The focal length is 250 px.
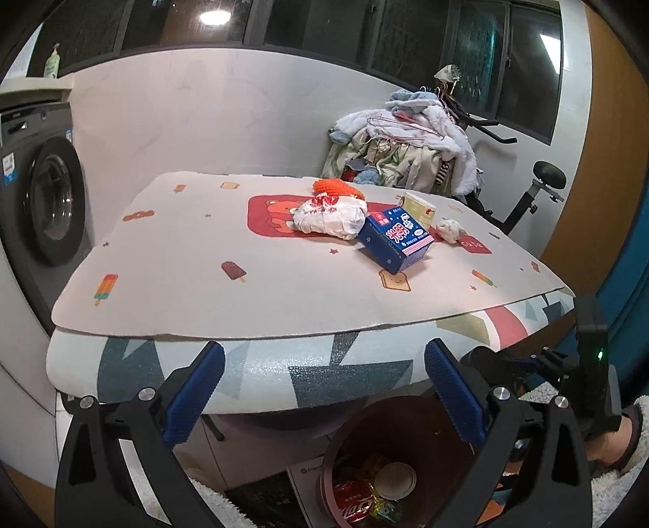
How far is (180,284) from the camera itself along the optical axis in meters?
0.244

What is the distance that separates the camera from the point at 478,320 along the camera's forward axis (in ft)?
0.921

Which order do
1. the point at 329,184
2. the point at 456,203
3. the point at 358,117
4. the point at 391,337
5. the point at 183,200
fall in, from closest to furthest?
1. the point at 391,337
2. the point at 183,200
3. the point at 329,184
4. the point at 456,203
5. the point at 358,117

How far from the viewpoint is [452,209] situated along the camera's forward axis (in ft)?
2.220

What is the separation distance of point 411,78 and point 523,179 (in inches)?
43.96

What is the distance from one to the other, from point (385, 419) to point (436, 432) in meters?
0.102

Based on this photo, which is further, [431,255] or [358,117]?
[358,117]

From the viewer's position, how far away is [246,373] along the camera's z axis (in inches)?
7.27

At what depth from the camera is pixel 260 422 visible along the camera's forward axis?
41.3cm

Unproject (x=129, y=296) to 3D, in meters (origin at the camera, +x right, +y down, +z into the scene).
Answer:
(-0.209, 0.028, 0.210)

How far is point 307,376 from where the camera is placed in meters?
0.195

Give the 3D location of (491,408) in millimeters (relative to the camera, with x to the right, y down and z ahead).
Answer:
(57, 47, 60)

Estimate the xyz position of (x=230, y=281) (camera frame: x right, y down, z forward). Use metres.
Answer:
(-0.102, 0.012, 0.264)

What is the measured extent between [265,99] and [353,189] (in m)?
0.889

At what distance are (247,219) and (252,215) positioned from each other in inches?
0.71

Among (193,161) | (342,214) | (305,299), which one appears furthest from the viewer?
(193,161)

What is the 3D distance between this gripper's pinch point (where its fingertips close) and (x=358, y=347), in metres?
0.108

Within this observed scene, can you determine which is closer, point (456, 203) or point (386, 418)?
point (386, 418)

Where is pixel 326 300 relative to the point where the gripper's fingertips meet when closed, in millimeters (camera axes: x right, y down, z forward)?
(4, -2, 137)

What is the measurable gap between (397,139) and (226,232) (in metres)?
0.980

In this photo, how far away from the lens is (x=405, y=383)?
0.211 metres

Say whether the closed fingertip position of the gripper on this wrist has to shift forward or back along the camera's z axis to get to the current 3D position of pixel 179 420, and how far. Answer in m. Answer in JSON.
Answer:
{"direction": "back", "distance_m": 0.069}

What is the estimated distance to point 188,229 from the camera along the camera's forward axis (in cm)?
33.4

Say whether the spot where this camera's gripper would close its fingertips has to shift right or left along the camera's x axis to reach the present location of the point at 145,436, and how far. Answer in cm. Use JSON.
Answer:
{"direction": "left", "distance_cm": 4.9}

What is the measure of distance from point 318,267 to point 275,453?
490 mm

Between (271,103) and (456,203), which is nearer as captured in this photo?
(456,203)

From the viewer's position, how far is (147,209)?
36.4cm
